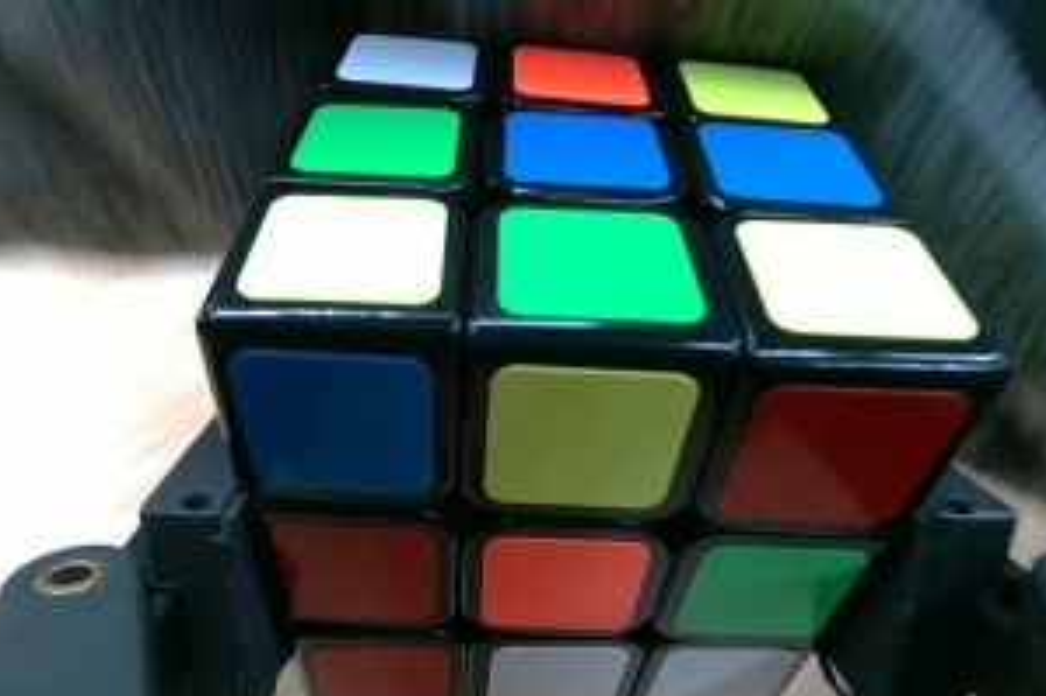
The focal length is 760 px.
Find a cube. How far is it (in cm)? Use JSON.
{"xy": [603, 344], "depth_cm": 6.2}
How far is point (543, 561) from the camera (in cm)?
8.0
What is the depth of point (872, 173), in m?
0.078
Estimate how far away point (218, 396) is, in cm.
6.7
